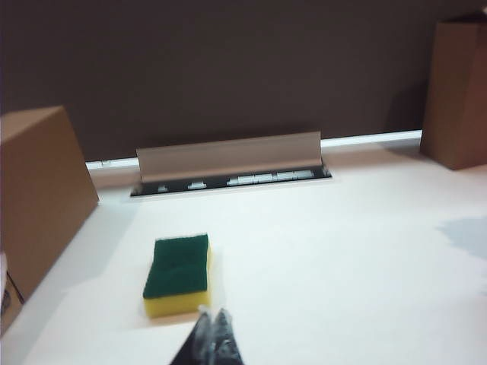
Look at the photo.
Q: Give me the signed offset of the sponge from the camera along each of the axes x right, y down, z forward, in centimeters.
A: (-7.7, 11.6, 37.6)
